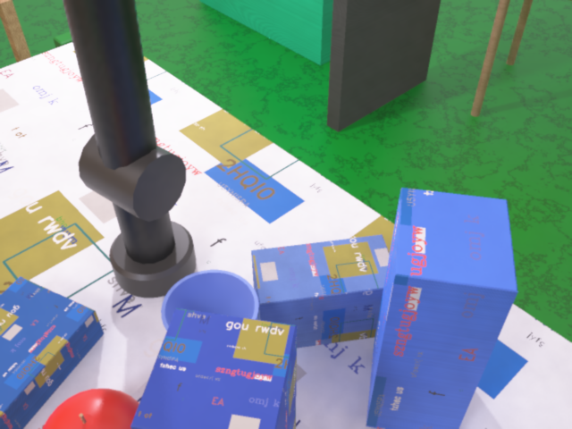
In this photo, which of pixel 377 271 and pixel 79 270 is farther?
pixel 79 270

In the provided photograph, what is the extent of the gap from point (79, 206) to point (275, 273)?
29.1cm

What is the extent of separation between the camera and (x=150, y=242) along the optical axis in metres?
0.554

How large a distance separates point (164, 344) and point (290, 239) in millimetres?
341

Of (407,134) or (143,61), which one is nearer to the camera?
(143,61)

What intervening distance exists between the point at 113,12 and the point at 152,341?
0.971ft

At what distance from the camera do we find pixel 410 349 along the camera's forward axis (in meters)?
0.403

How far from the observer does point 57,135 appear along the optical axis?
2.561 feet

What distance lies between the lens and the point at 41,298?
54.1 centimetres

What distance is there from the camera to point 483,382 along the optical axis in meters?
0.519

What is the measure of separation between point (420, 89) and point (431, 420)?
1.726 m

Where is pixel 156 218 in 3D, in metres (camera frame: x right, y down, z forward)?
(-0.114, 0.004, 0.523)

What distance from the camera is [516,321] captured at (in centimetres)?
56.5

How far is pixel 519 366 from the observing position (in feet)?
1.738

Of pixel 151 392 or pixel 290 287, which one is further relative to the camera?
pixel 290 287

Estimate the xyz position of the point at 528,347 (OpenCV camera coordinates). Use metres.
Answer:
(0.223, 0.122, 0.544)

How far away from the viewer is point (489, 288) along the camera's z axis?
34.6cm

